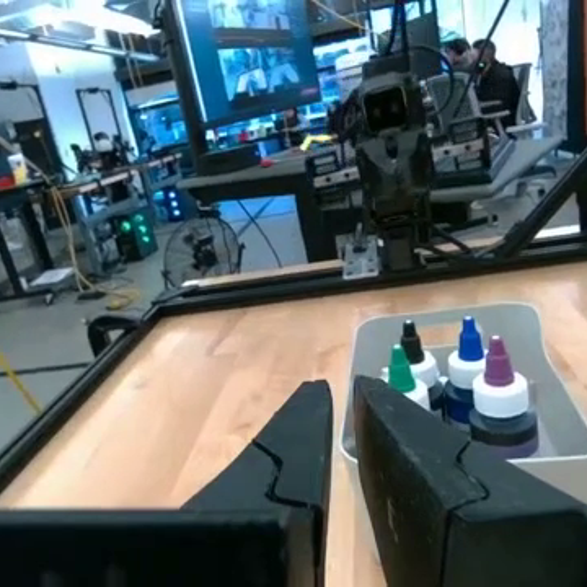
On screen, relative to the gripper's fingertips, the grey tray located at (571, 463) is lower.
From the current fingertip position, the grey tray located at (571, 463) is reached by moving 12.3 cm to the right, 10.1 cm down and 10.9 cm forward.
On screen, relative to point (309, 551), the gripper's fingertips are higher.
